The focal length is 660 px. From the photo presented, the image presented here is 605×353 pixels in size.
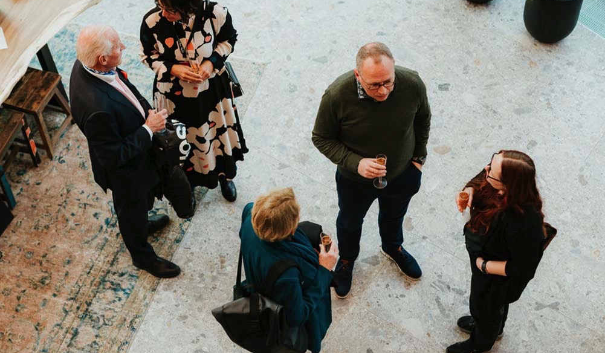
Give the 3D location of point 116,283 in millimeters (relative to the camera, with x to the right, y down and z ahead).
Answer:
(-1161, 669, 4140)

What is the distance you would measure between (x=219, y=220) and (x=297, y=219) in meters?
1.86

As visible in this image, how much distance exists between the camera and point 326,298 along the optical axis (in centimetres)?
315

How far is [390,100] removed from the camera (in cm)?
309

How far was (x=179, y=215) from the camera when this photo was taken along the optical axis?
3.97m

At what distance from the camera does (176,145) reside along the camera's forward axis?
3.47 metres

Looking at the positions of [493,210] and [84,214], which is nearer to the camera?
[493,210]

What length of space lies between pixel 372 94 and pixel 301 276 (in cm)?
88

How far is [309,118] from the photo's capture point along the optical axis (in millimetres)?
4998

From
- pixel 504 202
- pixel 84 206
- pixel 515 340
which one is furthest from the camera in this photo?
pixel 84 206

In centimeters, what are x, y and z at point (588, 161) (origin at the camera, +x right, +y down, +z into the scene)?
(203, -11, 469)

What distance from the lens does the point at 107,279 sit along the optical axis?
13.6ft

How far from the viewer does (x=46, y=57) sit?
476cm

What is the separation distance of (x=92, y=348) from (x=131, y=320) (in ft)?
0.86

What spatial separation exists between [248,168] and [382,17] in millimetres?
1967

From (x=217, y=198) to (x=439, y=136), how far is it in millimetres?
1676

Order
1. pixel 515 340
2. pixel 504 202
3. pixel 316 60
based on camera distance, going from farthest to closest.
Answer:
pixel 316 60 → pixel 515 340 → pixel 504 202

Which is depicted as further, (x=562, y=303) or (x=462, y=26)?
(x=462, y=26)

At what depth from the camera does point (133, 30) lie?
5655 millimetres

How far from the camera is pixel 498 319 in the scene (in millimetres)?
3428

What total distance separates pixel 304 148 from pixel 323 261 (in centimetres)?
199

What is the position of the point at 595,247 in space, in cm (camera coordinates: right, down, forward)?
(187, 45, 423)

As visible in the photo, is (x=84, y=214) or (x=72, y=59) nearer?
(x=84, y=214)
